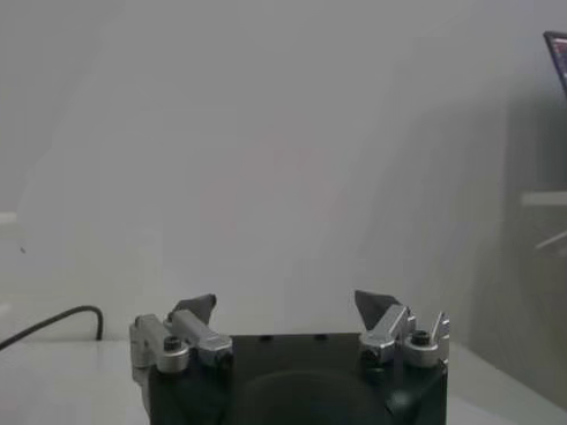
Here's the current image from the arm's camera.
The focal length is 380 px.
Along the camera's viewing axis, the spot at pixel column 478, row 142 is 61.9 centimetres out.
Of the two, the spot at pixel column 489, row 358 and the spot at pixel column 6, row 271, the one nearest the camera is the spot at pixel column 6, row 271.
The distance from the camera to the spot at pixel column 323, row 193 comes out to 57.6 centimetres.
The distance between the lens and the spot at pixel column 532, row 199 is 52.3 centimetres.
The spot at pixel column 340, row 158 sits 57.9 centimetres from the camera.
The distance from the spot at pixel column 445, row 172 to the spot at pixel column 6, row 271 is 66.0 centimetres.
